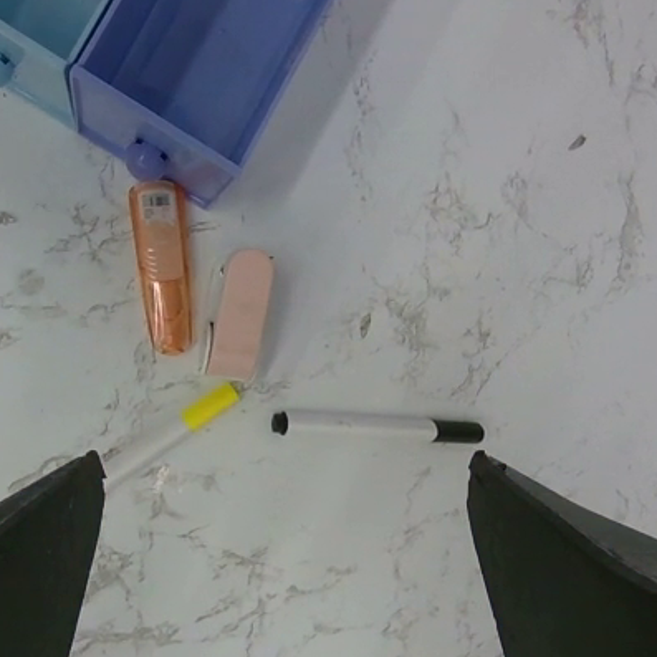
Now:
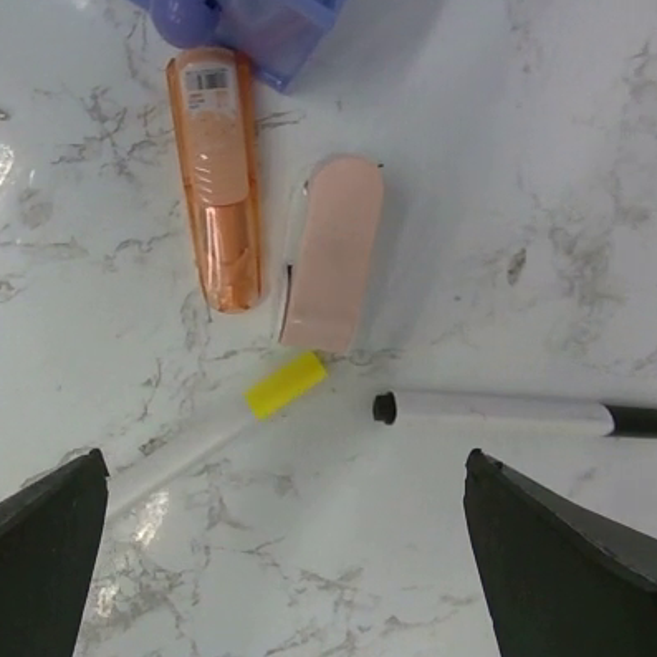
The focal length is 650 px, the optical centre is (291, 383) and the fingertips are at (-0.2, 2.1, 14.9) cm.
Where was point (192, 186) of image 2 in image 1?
[144, 268]
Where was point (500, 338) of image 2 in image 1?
[357, 373]
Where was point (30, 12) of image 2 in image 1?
[35, 154]
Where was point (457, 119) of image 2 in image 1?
[321, 229]
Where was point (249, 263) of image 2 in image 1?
[183, 320]
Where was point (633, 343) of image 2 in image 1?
[447, 377]
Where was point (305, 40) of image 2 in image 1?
[220, 179]
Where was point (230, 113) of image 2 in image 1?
[171, 221]
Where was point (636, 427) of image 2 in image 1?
[452, 435]
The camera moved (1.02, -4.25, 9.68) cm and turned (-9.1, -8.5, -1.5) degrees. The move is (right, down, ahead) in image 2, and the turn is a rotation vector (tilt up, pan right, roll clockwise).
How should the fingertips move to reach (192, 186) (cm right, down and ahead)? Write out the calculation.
Same point in image 1: (144, 268)
Lens distortion: small
Without the rotation = (144, 268) rotated by (9.1, 8.5, 1.5) degrees = (243, 159)
Shift in x = 243 - 192 = 51 px
Pixels from centre = 243 - 291 = -48 px
Depth = (focal length × move right - pixels from centre × move ahead) / shift = (650 × 1.02 - (-48) × 9.68) / 51 = (663 - (-464.64)) / 51 = 1127.64 / 51 = 22.1 cm
Right of the camera = (x - centre x) × depth / focal length = (192 - 291) × 22.1 / 650 = -3.4 cm
Down from the camera = (y - centre y) × depth / focal length = (186 - 383) × 22.1 / 650 = -6.7 cm
Offset = (right, down, depth) - fingertips = (-3.4, -6.7, 22.1) - (-0.2, 2.1, 14.9) = (-3.2, -8.8, 7.2) cm
Would the fingertips close on that exact spot? no
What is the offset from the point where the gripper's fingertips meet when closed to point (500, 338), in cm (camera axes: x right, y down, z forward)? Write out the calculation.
Same point in image 1: (357, 373)
Lens distortion: small
Without the rotation = (357, 373) rotated by (9.1, 8.5, 1.5) degrees = (460, 270)
Shift in y = 270 - 338 = -68 px
Pixels from centre = 270 - 383 = -113 px
Depth = (focal length × move down - pixels from centre × move ahead) / shift = (650 × (-4.25) - (-113) × 9.68) / (-68) = (-2762.5 - (-1093.84)) / (-68) = -1668.66 / (-68) = 24.5 cm
Right of the camera = (x - centre x) × depth / focal length = (500 - 291) × 24.5 / 650 = 7.9 cm
Down from the camera = (y - centre y) × depth / focal length = (338 - 383) × 24.5 / 650 = -1.7 cm
Offset = (right, down, depth) - fingertips = (7.9, -1.7, 24.5) - (-0.2, 2.1, 14.9) = (8.1, -3.8, 9.6) cm
Would the fingertips close on that exact spot? no
